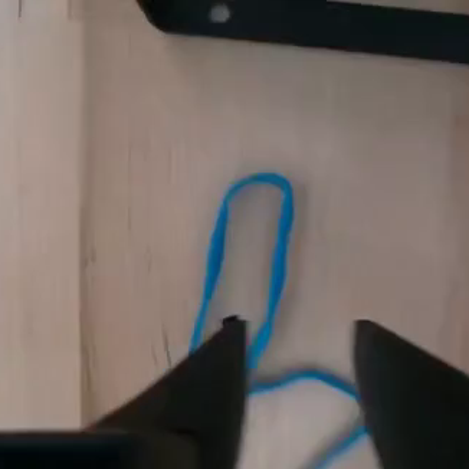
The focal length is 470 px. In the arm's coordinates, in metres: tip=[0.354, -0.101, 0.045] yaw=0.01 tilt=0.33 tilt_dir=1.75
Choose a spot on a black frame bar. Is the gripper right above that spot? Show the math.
Black frame bar: at (446, 35)
Going straight down, the gripper lands at: (300, 314)
Gap right in the picture ≈ 0.048 m
Gap up in the picture ≈ 0.094 m
Picture right, in the arm's axes = (cos(yaw), sin(yaw)) = (cos(0.01), sin(0.01)) = (1.000, 0.010)
Picture up, in the arm's axes = (-sin(yaw), cos(yaw)) = (-0.010, 1.000)
Move = gap right * picture right + gap up * picture up = 0.048 * (1.000, 0.010) + 0.094 * (-0.010, 1.000) = (0.047, 0.094) m
Goal = tip + move = (0.354, -0.101) + (0.047, 0.094) = (0.401, -0.007) m
Length of the move = sqrt(0.047^2 + 0.094^2) = 0.105 m
Lined up (within 0.02 m)? 0.105 >= 0.02, so no
